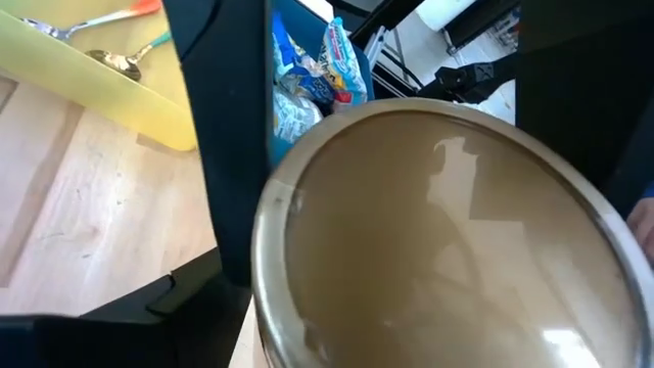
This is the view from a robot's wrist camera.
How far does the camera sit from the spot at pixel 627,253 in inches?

2.0 inches

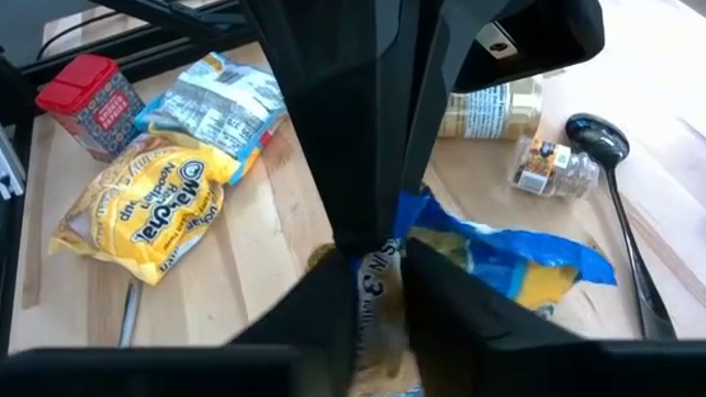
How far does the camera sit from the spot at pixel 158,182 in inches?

13.2 inches

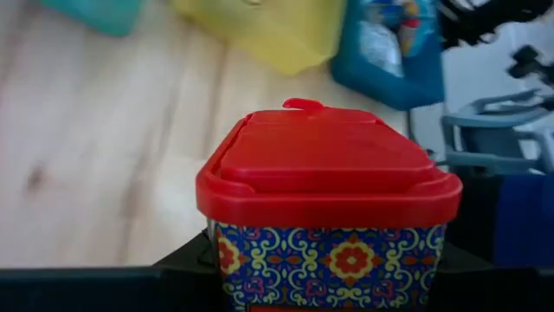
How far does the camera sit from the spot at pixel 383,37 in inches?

15.0 inches

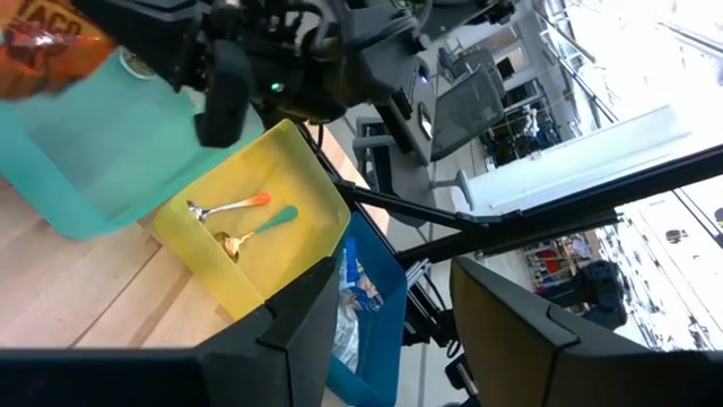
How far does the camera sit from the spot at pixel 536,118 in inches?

179.4 inches

